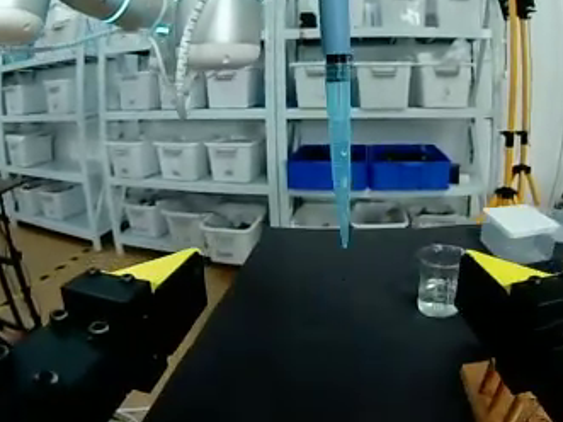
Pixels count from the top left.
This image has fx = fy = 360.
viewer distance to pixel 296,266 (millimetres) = 610
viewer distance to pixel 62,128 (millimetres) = 2772
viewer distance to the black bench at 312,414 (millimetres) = 306
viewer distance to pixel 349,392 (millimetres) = 329
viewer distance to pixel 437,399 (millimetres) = 297
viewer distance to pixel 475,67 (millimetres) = 1805
